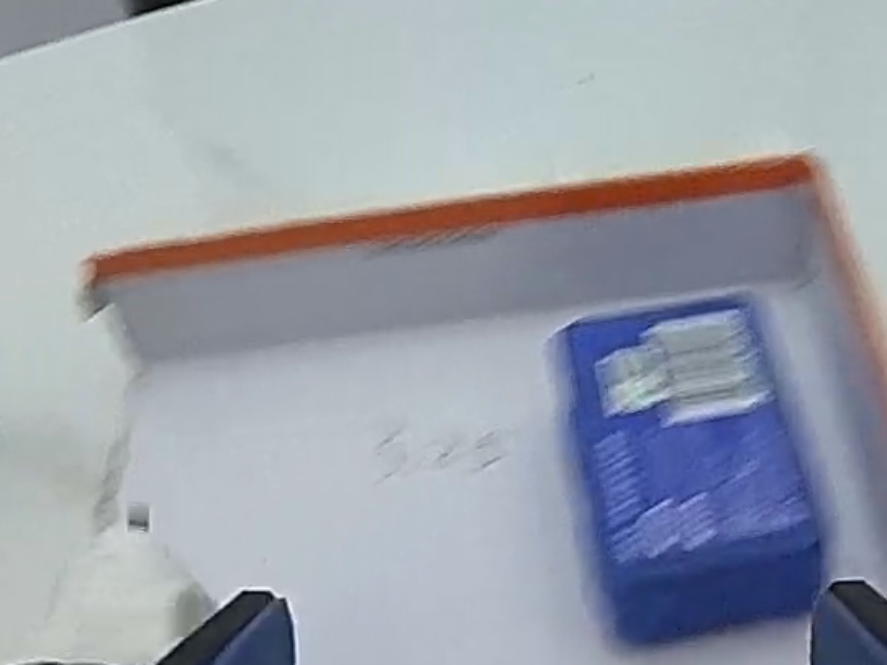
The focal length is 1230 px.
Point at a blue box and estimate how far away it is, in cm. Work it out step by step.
Location: (684, 452)
Edges: (580, 488), (798, 446)
Size in pixels = √((798 − 580)² + (488 − 446)²) = 222 px
Actual size ≈ 5.5 cm
Depth = focal length × actual size ÷ size in pixels = 1230 × 5.5 ÷ 222 = 30.5 cm
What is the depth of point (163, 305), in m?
0.38
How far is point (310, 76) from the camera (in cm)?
51.2
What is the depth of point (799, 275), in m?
0.38
